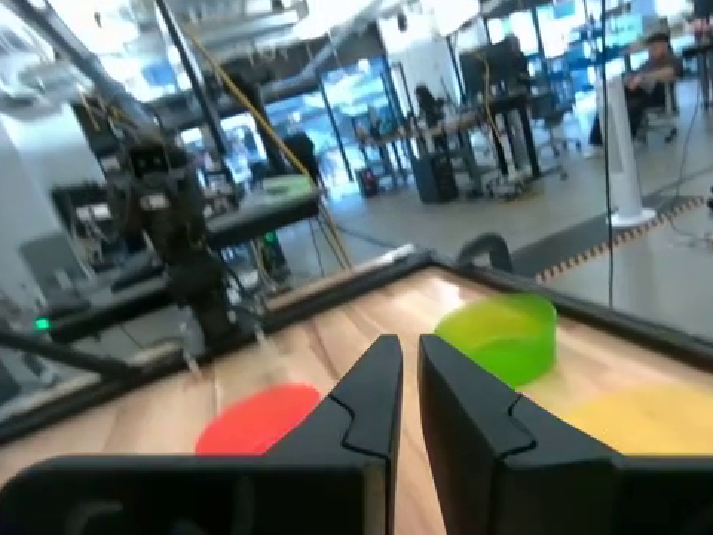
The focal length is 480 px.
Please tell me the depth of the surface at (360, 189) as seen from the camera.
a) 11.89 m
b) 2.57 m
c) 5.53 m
c
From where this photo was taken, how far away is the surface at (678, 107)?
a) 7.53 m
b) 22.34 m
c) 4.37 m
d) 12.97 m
c
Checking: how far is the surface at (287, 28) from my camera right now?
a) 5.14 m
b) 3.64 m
a
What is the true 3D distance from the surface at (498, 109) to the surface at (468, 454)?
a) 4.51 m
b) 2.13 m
a
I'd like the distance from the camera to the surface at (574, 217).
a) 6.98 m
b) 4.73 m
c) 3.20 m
c
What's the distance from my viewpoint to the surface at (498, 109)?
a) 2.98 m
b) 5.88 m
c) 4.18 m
c
